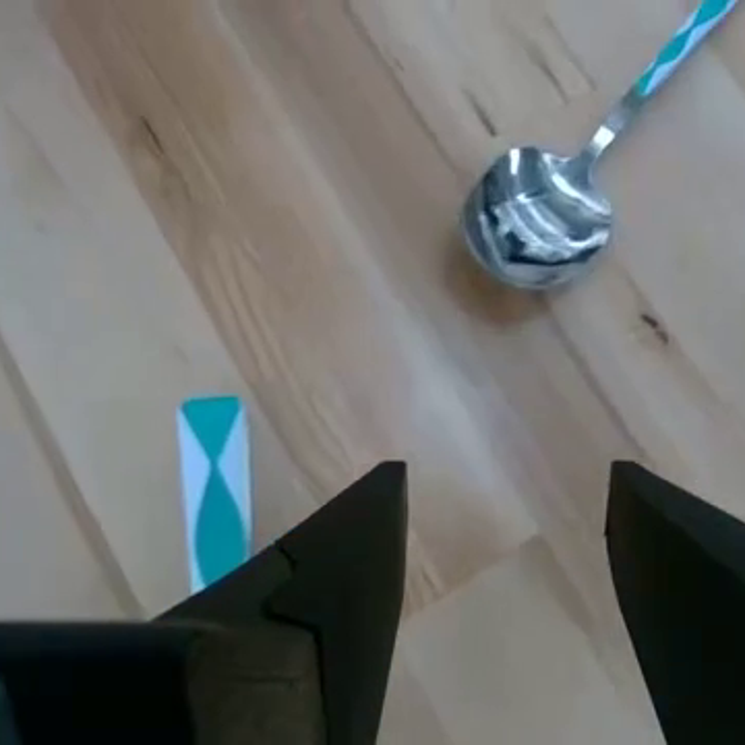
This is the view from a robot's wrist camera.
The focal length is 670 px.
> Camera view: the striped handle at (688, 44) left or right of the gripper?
right
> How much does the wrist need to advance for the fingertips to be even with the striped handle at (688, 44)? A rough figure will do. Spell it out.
fourteen centimetres
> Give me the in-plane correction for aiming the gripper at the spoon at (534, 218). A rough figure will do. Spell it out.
right: one centimetre, up: three centimetres
